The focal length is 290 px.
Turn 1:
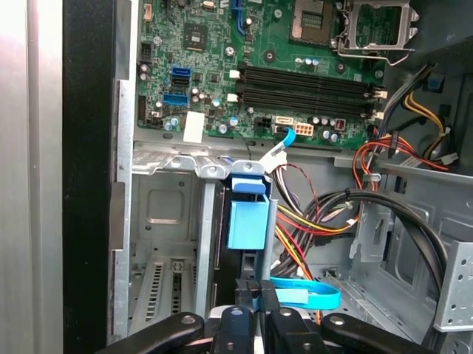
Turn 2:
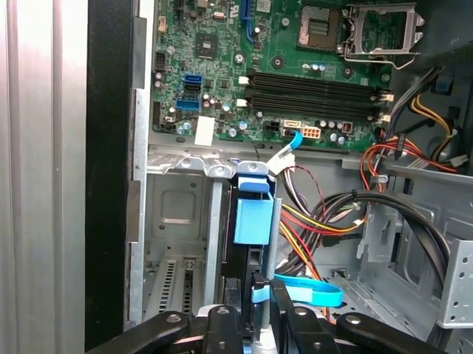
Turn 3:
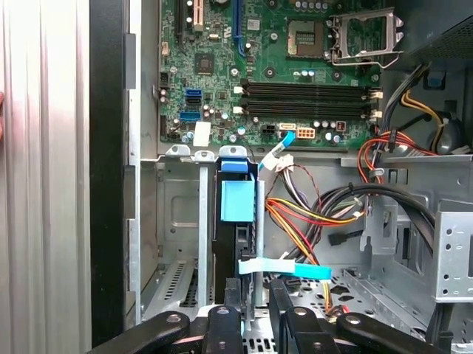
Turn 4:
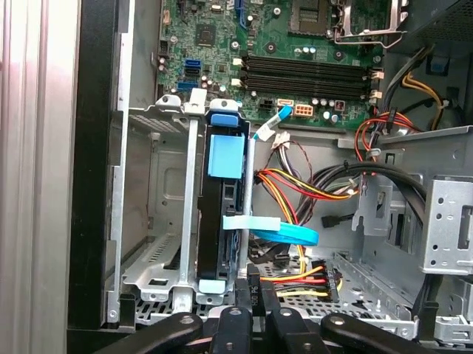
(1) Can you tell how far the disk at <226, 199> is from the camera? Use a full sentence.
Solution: The z-distance from the camera to the disk at <226, 199> is 18.9 centimetres.
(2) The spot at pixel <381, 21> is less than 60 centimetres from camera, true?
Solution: Yep
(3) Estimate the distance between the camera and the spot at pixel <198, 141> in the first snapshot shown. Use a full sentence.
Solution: The range from the camera to the spot at pixel <198, 141> in the first snapshot shown is 22.6 centimetres.
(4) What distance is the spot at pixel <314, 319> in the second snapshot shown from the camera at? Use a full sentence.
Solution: Seen from the camera, the spot at pixel <314, 319> in the second snapshot shown lies at a depth of 10.6 centimetres.
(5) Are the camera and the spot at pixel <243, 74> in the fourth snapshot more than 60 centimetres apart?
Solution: Nope
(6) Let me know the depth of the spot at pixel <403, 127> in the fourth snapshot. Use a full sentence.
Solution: The photo places the spot at pixel <403, 127> in the fourth snapshot at a depth of 29.5 centimetres.
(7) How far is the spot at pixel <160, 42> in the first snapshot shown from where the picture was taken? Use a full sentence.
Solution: The distance between the camera and the spot at pixel <160, 42> in the first snapshot shown comes out to 26.0 centimetres.
